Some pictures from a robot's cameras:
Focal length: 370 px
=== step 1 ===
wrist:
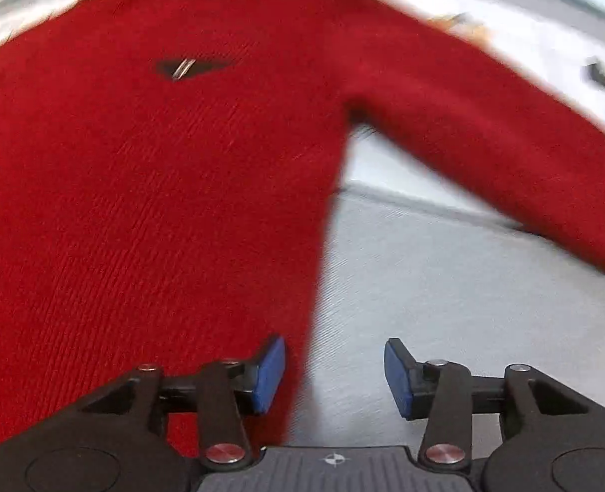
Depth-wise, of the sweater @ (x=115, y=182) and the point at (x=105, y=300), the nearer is the point at (x=105, y=300).
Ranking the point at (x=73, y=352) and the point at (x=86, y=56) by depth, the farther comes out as the point at (x=86, y=56).
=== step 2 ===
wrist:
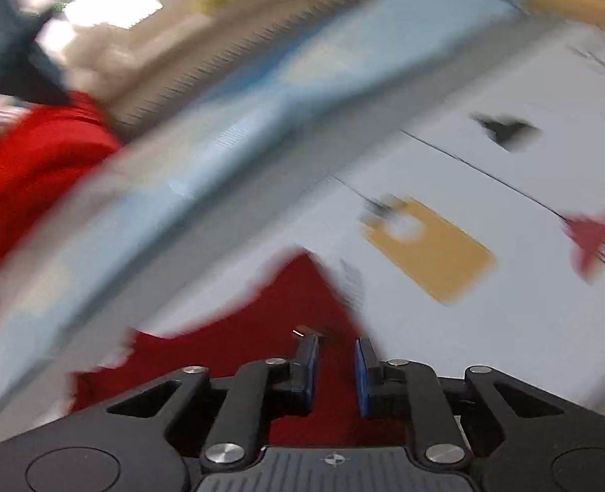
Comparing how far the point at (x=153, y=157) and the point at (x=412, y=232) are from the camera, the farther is the point at (x=153, y=157).
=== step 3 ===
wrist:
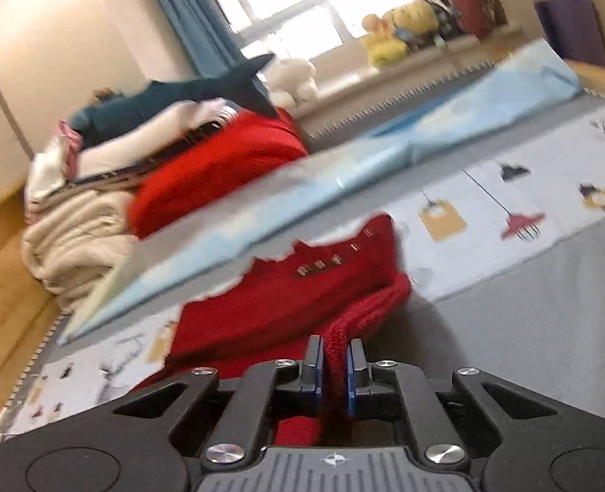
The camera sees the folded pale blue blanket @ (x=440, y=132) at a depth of 81 centimetres.
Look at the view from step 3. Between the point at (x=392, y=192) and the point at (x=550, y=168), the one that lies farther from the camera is the point at (x=392, y=192).
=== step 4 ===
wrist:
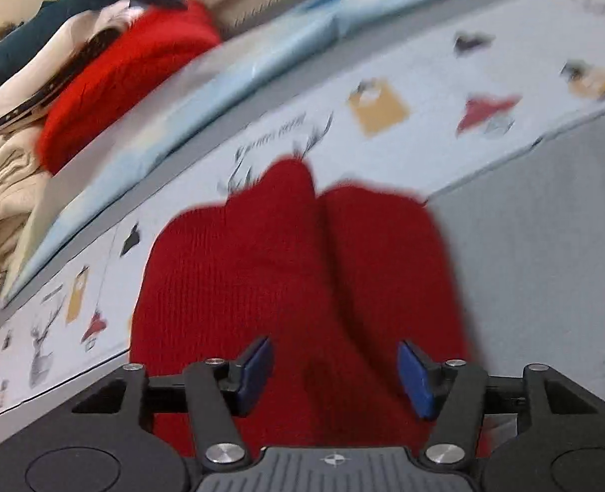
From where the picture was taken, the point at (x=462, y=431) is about 6 centimetres away.
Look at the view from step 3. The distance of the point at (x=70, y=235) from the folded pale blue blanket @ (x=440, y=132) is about 124 centimetres.
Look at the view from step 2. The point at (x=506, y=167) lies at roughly 30 centimetres from the camera.
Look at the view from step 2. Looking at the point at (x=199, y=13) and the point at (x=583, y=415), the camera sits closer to the point at (x=583, y=415).
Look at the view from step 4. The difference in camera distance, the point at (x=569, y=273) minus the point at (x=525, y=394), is 14 centimetres.
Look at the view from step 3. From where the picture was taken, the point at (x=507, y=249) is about 45 centimetres away.
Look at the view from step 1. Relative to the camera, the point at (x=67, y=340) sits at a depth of 17 centimetres.
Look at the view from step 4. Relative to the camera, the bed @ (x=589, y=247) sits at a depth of 21 centimetres.
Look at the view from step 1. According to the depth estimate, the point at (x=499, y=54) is 29 centimetres from the camera.
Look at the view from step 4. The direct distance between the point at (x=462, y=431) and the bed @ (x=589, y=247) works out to 23 centimetres.
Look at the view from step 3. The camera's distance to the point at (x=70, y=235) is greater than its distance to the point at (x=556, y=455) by 113 centimetres.
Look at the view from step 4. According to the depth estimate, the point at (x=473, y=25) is 44 centimetres from the camera.
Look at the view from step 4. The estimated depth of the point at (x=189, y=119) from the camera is 72 centimetres.
